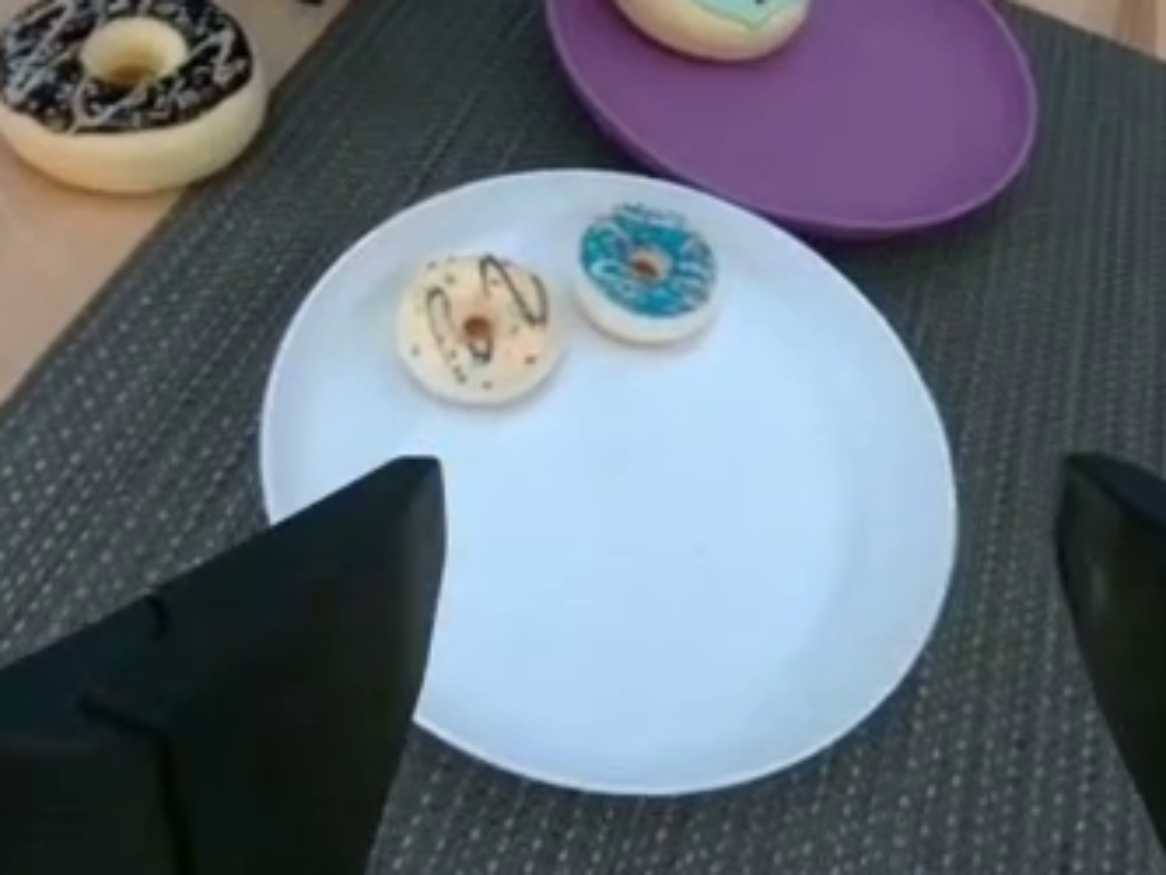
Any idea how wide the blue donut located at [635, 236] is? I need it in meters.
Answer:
roughly 0.042 meters
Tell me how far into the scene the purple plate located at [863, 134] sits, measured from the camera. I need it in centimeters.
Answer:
roughly 44.5 centimeters
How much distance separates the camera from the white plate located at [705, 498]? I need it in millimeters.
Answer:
roughly 334 millimeters
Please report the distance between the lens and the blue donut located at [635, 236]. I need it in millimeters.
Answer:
roughly 366 millimeters
